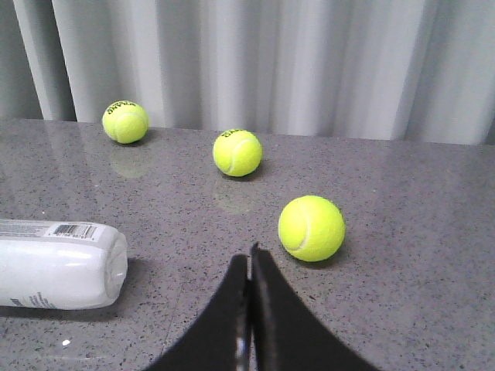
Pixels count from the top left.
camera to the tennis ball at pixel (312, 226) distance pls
36.5 centimeters
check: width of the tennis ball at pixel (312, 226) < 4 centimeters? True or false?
false
